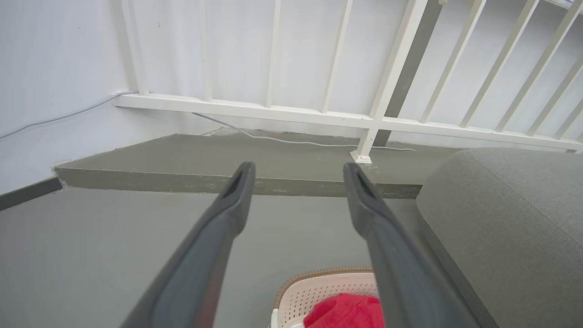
* **point (x=59, y=104) ↔ the basket at pixel (x=319, y=284) distance:** 78.1 cm.
* **sensor-to-basket at pixel (x=319, y=284) distance:** 42.2 cm.
* **camera range to point (x=58, y=131):** 58.5 cm.
* **further back: point (x=258, y=110) or point (x=233, y=294):** Point (x=258, y=110).
* **lens-to-point (x=171, y=23) distance:** 67.3 cm.
